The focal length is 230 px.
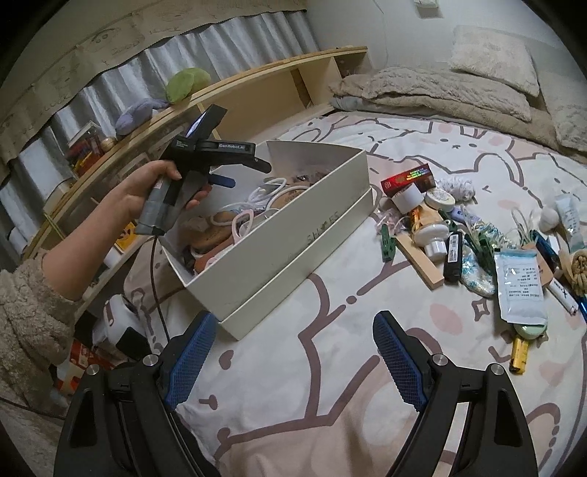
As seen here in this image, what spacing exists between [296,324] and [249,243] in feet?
0.376

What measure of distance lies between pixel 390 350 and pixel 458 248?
0.225 m

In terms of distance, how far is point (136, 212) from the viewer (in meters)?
0.243

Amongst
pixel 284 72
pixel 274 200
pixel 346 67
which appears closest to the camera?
pixel 274 200

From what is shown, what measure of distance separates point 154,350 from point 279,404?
0.253 metres

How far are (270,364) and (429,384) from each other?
20.8cm

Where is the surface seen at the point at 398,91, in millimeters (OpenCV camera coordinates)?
(374, -587, 611)

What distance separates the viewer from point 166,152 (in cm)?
23.5

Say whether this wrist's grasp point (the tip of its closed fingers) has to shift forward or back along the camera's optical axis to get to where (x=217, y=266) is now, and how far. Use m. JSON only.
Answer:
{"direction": "forward", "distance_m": 0.085}

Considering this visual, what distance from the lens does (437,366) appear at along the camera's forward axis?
6.6 centimetres

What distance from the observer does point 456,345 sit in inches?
6.84

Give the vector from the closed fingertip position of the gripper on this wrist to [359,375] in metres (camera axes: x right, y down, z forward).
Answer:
(0.062, 0.086, 0.067)

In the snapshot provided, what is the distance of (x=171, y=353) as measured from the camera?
0.248ft

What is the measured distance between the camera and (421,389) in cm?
6.1

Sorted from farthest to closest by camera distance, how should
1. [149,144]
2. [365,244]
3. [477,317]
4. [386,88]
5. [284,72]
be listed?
1. [284,72]
2. [386,88]
3. [149,144]
4. [365,244]
5. [477,317]

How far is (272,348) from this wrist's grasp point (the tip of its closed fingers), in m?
0.148

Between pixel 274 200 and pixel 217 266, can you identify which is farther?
pixel 274 200

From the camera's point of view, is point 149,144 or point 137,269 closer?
point 137,269

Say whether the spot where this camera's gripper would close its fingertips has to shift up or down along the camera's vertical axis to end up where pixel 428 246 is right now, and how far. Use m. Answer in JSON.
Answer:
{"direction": "up", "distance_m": 0.045}

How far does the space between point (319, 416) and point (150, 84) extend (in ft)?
3.790

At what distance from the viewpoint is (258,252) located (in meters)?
0.244

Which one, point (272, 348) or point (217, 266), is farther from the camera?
point (272, 348)

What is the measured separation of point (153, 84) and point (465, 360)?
1.207m

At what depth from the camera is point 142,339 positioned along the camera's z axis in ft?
1.359

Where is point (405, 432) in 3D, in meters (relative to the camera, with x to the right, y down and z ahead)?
(0.098, 0.159, 0.136)

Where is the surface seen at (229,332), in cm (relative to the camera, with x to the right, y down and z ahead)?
(-8.1, 9.8, 25.8)

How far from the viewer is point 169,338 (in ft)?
1.007
